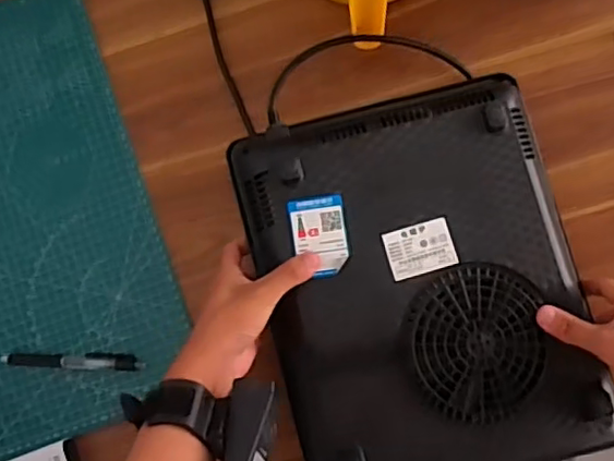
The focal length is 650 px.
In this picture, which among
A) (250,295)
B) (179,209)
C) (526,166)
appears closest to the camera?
(250,295)

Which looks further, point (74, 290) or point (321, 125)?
point (74, 290)

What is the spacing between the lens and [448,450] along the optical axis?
0.550 meters

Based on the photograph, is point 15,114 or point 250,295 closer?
point 250,295

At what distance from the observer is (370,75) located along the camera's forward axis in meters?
0.650

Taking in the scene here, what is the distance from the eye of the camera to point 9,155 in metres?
0.674

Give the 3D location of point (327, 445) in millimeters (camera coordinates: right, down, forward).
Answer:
(17, 176, 533)

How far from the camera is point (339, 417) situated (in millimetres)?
531

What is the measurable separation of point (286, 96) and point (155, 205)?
0.557 feet

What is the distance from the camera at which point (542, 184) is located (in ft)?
1.856

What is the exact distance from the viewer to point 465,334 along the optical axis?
0.534 m

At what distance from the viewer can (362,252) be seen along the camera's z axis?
1.789ft

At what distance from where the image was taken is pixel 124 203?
65.5 cm

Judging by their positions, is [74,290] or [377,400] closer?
[377,400]

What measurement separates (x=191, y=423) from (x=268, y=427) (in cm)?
5.3

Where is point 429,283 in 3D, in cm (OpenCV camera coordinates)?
(10.2, 4.5, 54.2)

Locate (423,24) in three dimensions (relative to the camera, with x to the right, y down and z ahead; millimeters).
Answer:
(115, -204, 649)

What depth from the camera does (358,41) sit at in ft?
2.019

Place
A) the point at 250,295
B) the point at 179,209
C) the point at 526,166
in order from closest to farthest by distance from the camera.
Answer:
the point at 250,295, the point at 526,166, the point at 179,209

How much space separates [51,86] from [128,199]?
147mm

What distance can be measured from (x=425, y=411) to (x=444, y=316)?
0.262 ft

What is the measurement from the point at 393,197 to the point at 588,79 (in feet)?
0.795

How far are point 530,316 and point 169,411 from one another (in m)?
0.297
